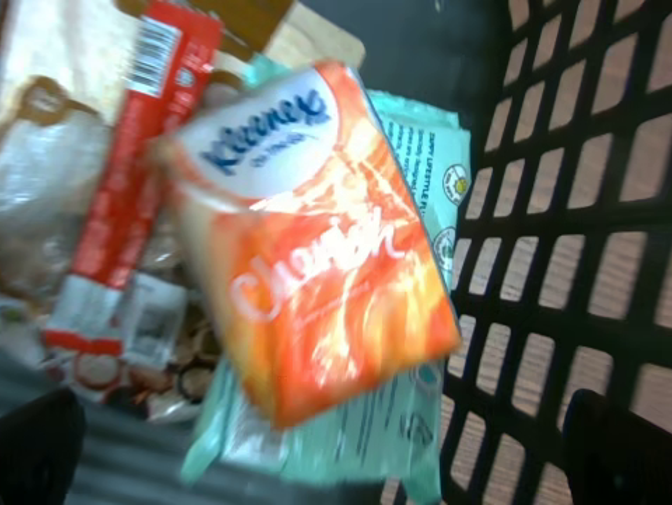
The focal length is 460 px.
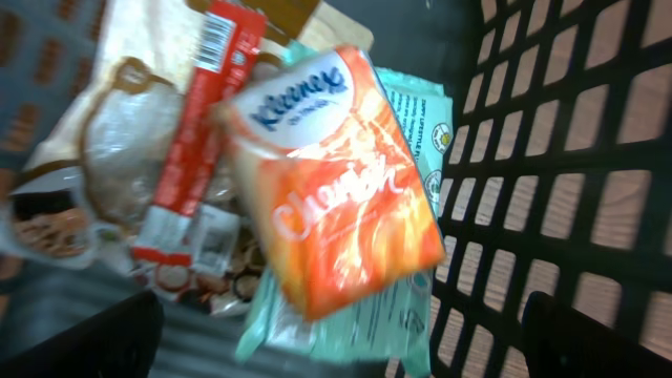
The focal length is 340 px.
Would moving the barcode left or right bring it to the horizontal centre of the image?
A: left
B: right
B
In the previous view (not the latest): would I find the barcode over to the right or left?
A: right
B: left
B
